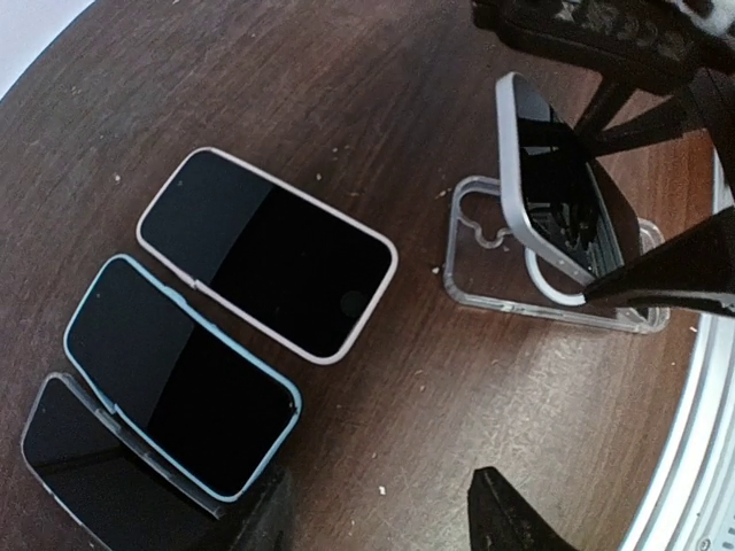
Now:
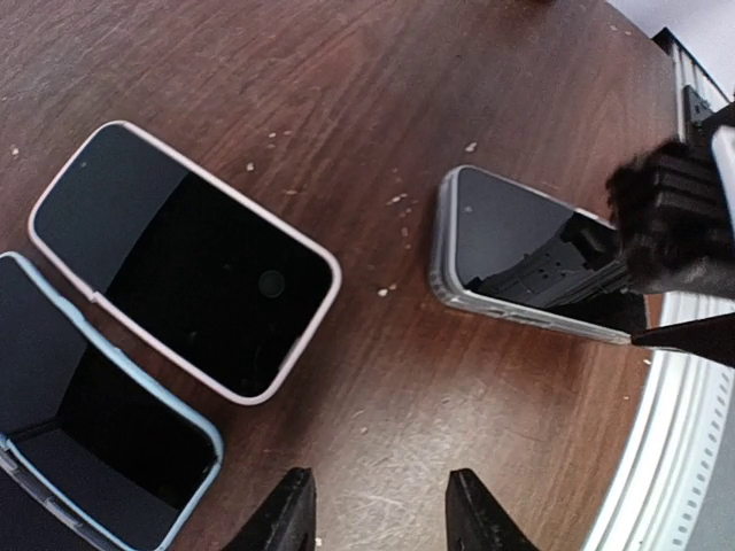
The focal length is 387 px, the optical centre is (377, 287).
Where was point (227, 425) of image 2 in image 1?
[306, 384]
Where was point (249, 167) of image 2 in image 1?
[318, 176]
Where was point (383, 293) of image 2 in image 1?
[435, 270]
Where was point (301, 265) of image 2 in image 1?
[365, 250]
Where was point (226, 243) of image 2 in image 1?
[303, 236]
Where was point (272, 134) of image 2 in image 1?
[335, 149]
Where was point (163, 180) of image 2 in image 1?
[250, 192]
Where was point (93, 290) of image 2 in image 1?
[194, 279]
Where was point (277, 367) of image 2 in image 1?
[347, 332]
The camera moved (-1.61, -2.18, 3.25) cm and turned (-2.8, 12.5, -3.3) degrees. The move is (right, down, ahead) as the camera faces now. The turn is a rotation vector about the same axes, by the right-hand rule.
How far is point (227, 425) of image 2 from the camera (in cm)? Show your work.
In image 1: (306, 384)
Lens distortion: too large to triangulate
Estimated depth ≈ 15.2 cm
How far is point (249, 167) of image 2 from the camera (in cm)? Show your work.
In image 1: (318, 176)
Lens distortion: too large to triangulate
Estimated depth ≈ 17.9 cm
